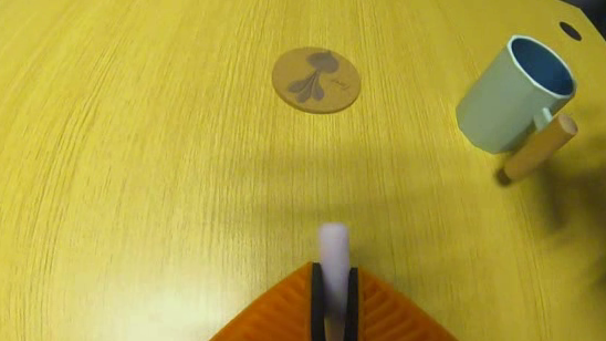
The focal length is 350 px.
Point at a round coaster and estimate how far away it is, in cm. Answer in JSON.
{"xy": [315, 79], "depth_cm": 28.0}
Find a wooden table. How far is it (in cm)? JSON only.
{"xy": [97, 168], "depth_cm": 19.3}
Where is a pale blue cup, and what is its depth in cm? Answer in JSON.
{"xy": [515, 95], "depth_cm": 22.7}
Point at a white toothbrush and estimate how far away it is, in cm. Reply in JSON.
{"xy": [332, 246], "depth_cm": 13.7}
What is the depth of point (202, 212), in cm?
19.8
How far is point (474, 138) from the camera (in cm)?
27.4
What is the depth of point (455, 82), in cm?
32.3
